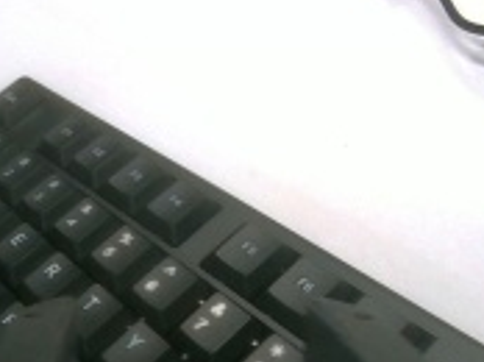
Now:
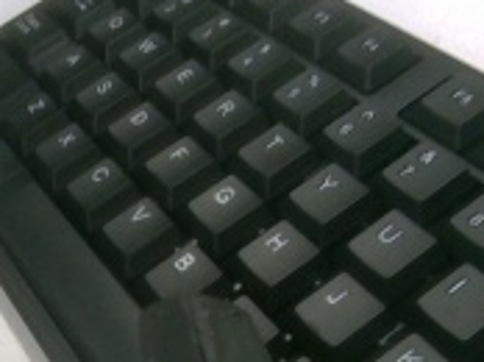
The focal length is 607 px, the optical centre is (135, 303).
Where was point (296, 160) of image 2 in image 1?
[108, 320]
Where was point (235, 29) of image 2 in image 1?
[63, 190]
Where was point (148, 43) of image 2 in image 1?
out of view
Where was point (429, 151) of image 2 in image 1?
[219, 304]
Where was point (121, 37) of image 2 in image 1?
out of view
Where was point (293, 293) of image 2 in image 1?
out of view
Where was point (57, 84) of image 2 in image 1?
out of view
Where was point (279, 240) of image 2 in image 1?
out of view
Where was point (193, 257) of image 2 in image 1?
out of view
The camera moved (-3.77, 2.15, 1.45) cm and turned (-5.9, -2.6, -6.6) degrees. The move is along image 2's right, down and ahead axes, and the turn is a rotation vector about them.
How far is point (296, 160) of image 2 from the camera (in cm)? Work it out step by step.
In image 1: (108, 320)
Lens distortion: small
Corrected for the turn = (108, 320) rotated by (5.9, 2.6, 6.6) degrees = (137, 256)
Shift in x = 137 − 296 = -159 px
Pixels from centre = 137 − 135 = 2 px
Depth = (focal length × move right − pixels from centre × move ahead) ÷ shift = (607 × (-3.77) − 2 × 1.45) ÷ (-159) = (-2288.39 − 2.9) ÷ (-159) = -2291.29 ÷ (-159) = 14.4 cm
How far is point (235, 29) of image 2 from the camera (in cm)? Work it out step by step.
In image 1: (63, 190)
Lens distortion: small
Corrected for the turn = (63, 190) rotated by (5.9, 2.6, 6.6) degrees = (107, 118)
Shift in x = 107 − 235 = -128 px
Pixels from centre = 107 − 135 = -28 px
Depth = (focal length × move right − pixels from centre × move ahead) ÷ shift = (607 × (-3.77) − (-28) × 1.45) ÷ (-128) = (-2288.39 − (-40.6)) ÷ (-128) = -2247.79 ÷ (-128) = 17.6 cm
